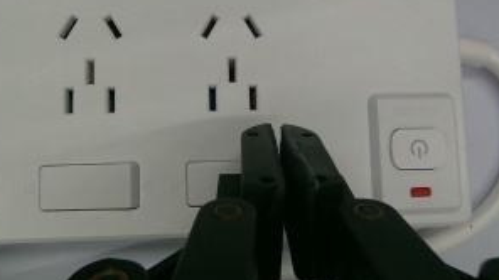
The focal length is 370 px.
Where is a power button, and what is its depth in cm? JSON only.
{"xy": [418, 144], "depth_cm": 11.6}
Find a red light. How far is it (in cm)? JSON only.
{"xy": [418, 191], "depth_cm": 11.5}
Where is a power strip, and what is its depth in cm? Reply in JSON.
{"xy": [86, 80], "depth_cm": 11.3}
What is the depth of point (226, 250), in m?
0.06
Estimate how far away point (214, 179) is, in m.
0.11
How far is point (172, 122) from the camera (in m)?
0.11
